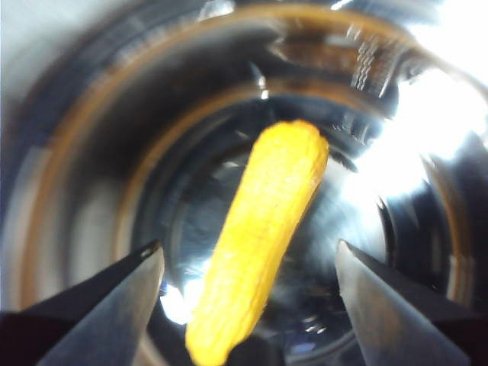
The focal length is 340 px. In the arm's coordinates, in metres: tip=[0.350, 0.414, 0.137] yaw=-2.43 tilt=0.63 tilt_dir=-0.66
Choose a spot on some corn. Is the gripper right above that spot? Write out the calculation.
Corn: pixel (282, 177)
Going straight down, the gripper lands at: (258, 252)
Error right in the picture ≈ 0.012 m
Error up in the picture ≈ 0.036 m
Picture right, in the arm's axes = (cos(yaw), sin(yaw)) = (cos(-2.43), sin(-2.43)) = (-0.757, -0.653)
Picture up, in the arm's axes = (-sin(yaw), cos(yaw)) = (0.653, -0.757)
Move = error right * picture right + error up * picture up = 0.012 * (-0.757, -0.653) + 0.036 * (0.653, -0.757) = (0.014, -0.035) m
New position = tip + move = (0.350, 0.414) + (0.014, -0.035) = (0.364, 0.379) m
Length of the move = sqrt(0.014^2 + (-0.035)^2) = 0.038 m
Lined up (within 0.02 m)? 0.038 >= 0.02, so no
